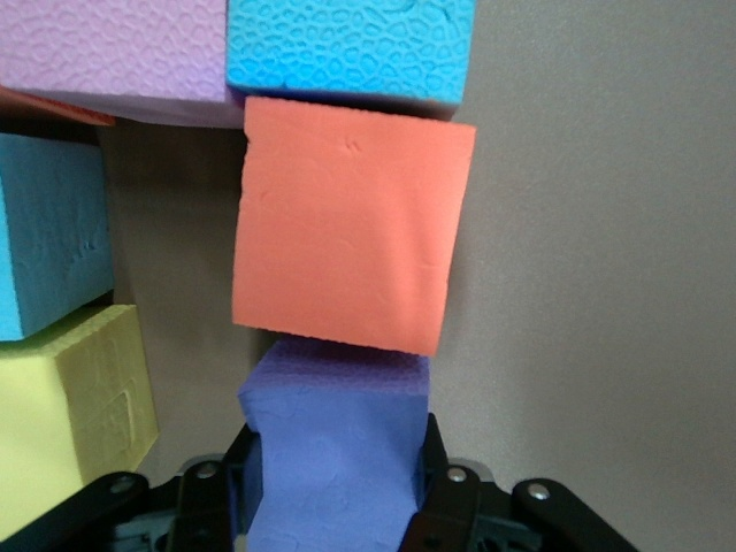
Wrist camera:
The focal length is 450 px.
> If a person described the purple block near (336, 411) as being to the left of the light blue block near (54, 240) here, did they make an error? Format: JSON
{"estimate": "yes"}
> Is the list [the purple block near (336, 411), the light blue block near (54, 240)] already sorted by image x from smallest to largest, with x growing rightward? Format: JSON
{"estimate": "no"}
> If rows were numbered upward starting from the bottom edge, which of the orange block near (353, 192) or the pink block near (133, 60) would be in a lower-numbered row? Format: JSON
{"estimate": "the orange block"}
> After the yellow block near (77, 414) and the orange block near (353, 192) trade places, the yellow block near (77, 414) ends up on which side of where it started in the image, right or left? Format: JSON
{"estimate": "right"}
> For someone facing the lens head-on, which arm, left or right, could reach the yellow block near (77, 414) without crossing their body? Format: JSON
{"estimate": "right"}
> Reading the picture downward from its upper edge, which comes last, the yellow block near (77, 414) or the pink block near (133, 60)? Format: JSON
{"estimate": "the yellow block"}
